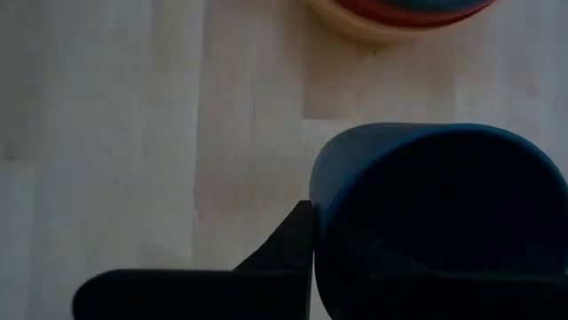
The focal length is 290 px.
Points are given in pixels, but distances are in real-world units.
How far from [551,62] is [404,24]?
14.7cm

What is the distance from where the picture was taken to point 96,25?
0.22 m

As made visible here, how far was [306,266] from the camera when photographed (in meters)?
0.06

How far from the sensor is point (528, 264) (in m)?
0.10

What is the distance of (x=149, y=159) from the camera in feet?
0.73

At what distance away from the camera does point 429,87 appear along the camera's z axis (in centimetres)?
23.3

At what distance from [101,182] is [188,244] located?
0.271 ft

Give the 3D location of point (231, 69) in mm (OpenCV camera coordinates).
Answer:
(-43, -72, 227)

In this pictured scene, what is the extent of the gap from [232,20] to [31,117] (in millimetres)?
172

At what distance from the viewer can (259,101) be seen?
22.7 cm

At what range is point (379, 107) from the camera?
9.08 inches

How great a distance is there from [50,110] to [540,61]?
15.55 inches

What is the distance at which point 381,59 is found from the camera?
0.23m

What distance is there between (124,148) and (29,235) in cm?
9.7

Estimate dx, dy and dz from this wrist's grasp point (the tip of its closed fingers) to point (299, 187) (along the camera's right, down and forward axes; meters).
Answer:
(0.000, 0.001, 0.118)

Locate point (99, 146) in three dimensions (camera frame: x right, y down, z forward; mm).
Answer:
(-144, -12, 222)

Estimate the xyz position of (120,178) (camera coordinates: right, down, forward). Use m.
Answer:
(-0.128, 0.013, 0.222)

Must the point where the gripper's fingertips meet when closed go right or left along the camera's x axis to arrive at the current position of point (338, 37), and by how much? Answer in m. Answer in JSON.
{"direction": "right", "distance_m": 0.031}

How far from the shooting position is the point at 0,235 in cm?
21.8

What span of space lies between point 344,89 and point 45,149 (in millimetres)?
237

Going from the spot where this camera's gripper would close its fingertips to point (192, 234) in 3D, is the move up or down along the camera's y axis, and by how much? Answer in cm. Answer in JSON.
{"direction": "down", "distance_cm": 3.7}

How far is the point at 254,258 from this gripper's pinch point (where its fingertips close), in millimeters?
49
